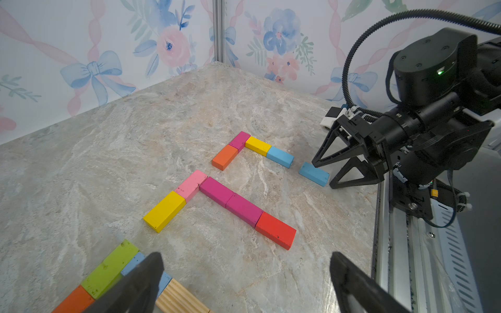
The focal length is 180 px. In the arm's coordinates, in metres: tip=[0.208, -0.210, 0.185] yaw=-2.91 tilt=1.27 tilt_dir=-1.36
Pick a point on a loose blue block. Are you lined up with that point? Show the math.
Loose blue block: pixel (312, 172)
Going straight down, the gripper lands at: (237, 311)
Error right in the picture ≈ 0.150 m
Error up in the picture ≈ 0.213 m
Picture right, in the arm's axes = (cos(yaw), sin(yaw)) = (cos(-2.91), sin(-2.91)) = (-0.973, -0.230)
Picture up, in the arm's axes = (-sin(yaw), cos(yaw)) = (0.230, -0.973)
Move = error right · picture right + error up · picture up = 0.150 · (-0.973, -0.230) + 0.213 · (0.230, -0.973) = (-0.097, -0.242) m
Target = tip + move = (0.208, -0.210) + (-0.097, -0.242) = (0.111, -0.452) m
Distance to move = √((-0.097)² + (-0.242)²) = 0.261 m
Lined up (within 0.02 m)? 0.261 ≥ 0.02, so no
